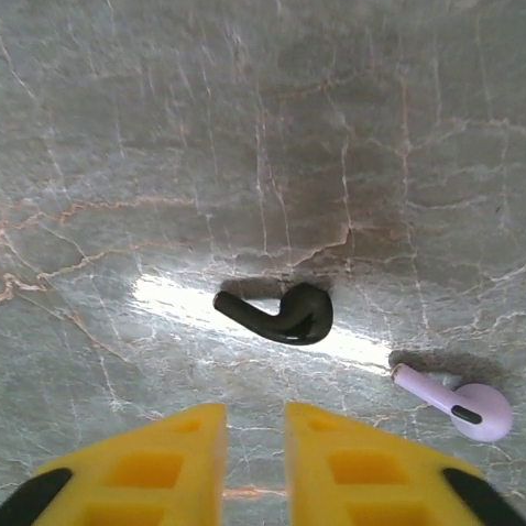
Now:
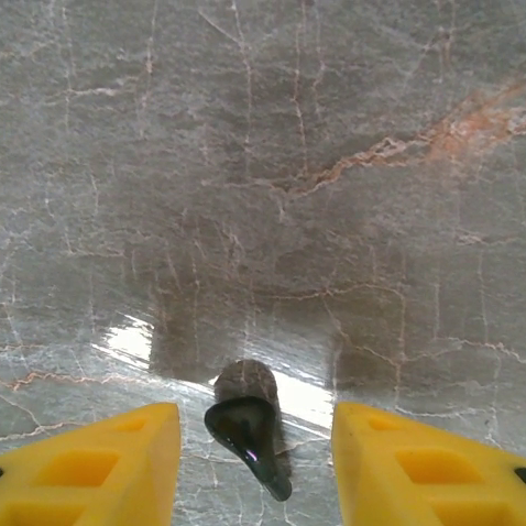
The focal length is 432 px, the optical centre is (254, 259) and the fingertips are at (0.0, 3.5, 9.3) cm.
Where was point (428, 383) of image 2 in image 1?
[436, 172]
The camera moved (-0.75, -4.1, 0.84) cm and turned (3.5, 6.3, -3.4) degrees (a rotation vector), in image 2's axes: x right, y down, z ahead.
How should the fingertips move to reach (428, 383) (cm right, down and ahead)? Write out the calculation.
Same point in image 1: (436, 172)
Lens distortion: small
Without the rotation = (436, 172) rotated by (-3.5, -6.3, 3.4) degrees = (385, 211)
Disparity in y = 211 - 383 = -172 px
Pixels from centre = 211 - 259 = -48 px
Depth = (focal length * move down - pixels from centre * move ahead) / disparity = (432 * (-4.1) - (-48) * 0.84) / (-172) = (-1771.2 - (-40.32)) / (-172) = -1730.88 / (-172) = 10.1 cm
Right of the camera = (x - centre x) * depth / focal length = (428 - 254) * 10.1 / 432 = 4.1 cm
Down from the camera = (y - centre y) * depth / focal length = (383 - 259) * 10.1 / 432 = 2.9 cm
Offset = (right, down, depth) - fingertips = (4.1, 2.9, 10.1) - (0.0, 3.5, 9.3) = (4.1, -0.6, 0.8) cm
Between the fingers? maybe
